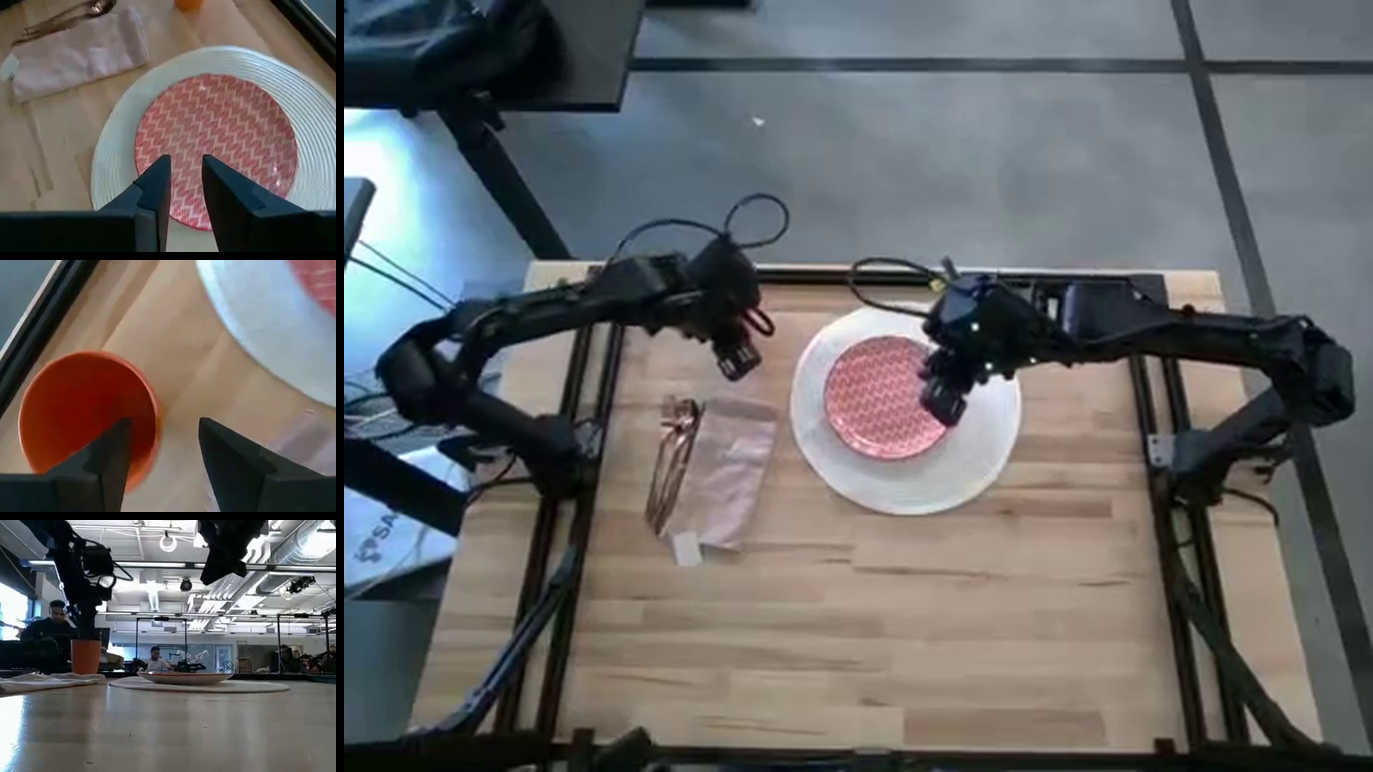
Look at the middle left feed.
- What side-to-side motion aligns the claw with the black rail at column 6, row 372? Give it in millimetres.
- Left 168 millimetres
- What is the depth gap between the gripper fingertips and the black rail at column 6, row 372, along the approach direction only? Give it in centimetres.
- Approx. 14.4 centimetres
